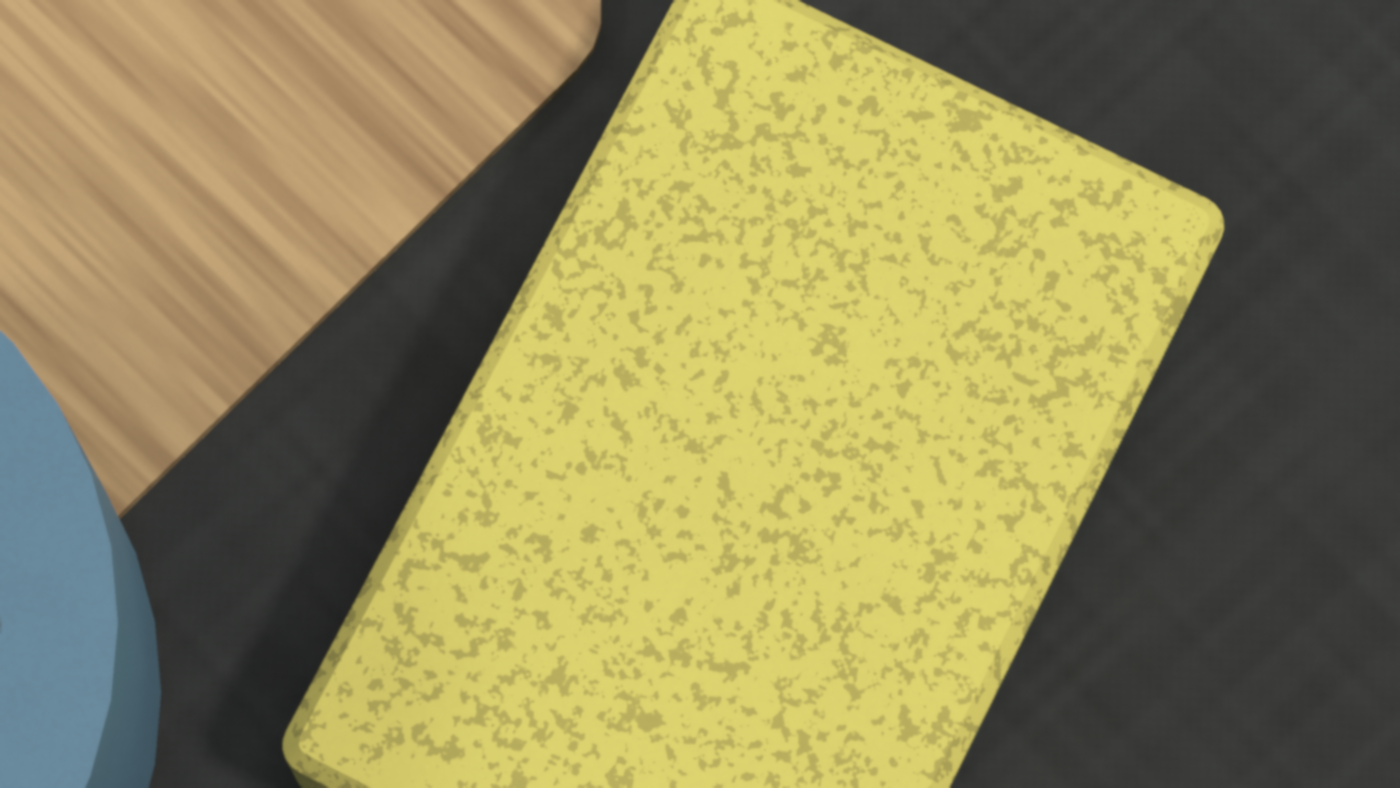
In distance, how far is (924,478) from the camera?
0.549 m

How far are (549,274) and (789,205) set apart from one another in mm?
30

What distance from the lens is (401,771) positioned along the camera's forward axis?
0.540 meters

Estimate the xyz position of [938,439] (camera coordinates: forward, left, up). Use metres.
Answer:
(0.550, -0.028, -0.005)

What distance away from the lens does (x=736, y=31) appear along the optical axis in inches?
22.10

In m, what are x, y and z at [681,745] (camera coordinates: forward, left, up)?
(0.541, 0.002, -0.041)

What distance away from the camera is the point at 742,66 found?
0.560m

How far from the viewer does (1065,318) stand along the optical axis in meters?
0.554

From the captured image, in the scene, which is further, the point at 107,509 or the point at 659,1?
the point at 659,1

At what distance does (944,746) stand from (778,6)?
9.3cm

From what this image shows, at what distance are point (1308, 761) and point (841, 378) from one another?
0.254 ft

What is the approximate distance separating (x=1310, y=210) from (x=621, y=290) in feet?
0.307

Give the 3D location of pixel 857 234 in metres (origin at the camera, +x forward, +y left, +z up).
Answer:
(0.556, -0.019, 0.019)

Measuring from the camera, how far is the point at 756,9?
562 millimetres

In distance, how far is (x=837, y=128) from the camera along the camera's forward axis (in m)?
0.559

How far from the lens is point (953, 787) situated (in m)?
0.568

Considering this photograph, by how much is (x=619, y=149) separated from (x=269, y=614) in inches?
2.89

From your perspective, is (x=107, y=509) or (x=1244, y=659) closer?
(x=107, y=509)

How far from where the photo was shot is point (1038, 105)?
589 mm

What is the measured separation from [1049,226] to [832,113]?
3.0 cm
